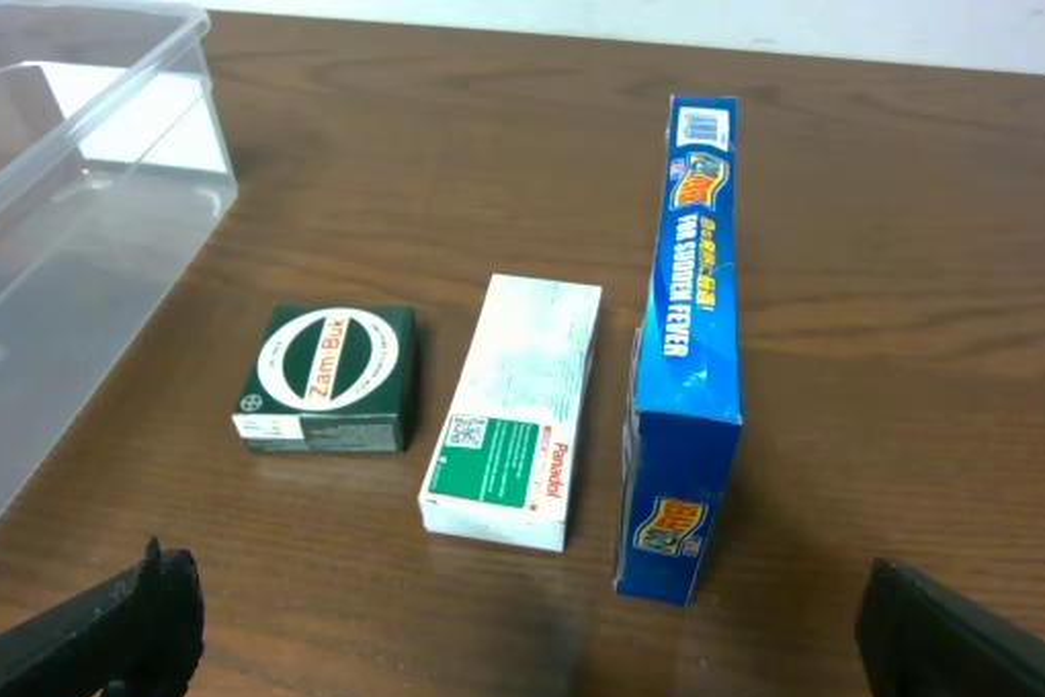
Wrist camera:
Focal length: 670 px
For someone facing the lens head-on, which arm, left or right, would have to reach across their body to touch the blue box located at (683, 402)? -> right
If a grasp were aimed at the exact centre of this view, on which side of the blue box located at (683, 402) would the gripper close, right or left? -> left
